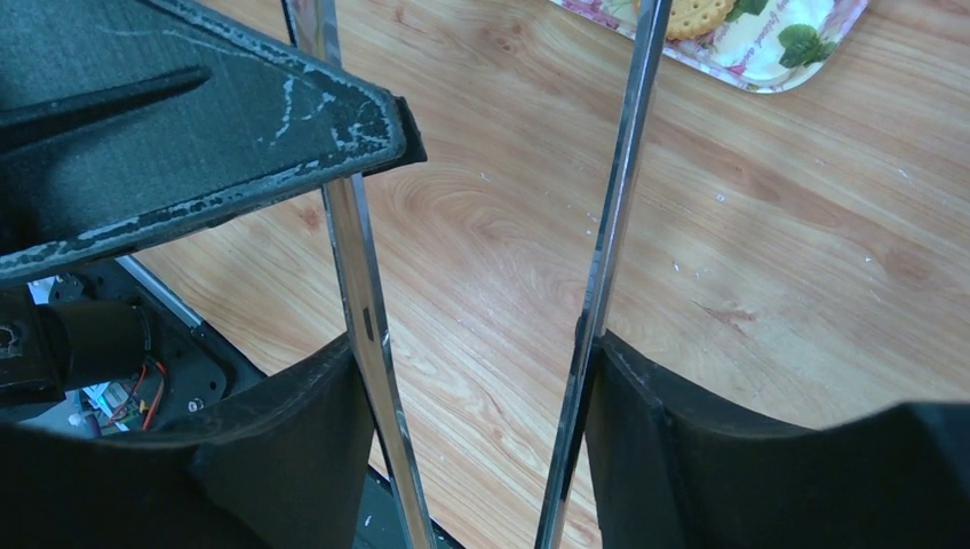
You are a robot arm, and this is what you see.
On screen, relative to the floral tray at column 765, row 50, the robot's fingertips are lower.
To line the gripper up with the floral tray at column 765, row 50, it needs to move 14.2cm right.
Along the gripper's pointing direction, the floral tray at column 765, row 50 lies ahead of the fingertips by 14.9cm.
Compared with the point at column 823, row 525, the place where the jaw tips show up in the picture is higher.
